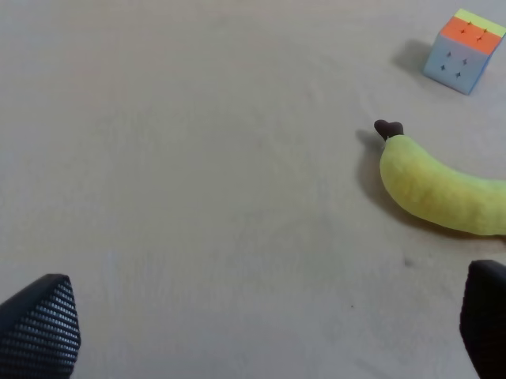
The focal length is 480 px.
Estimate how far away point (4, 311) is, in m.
0.098
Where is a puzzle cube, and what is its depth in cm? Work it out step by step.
Position in the image: (464, 49)
Endpoints: (436, 37), (487, 62)
Apparent span = √((487 − 436)² + (62 − 37)²) = 57 px
Real span ≈ 5.6 cm
Depth = focal length × real span / apparent span = 480 × 5.6 / 57 = 47.2 cm
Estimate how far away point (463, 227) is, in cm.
40.0
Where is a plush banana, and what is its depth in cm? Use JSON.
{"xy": [439, 190], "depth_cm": 39.0}
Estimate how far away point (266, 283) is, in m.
0.392
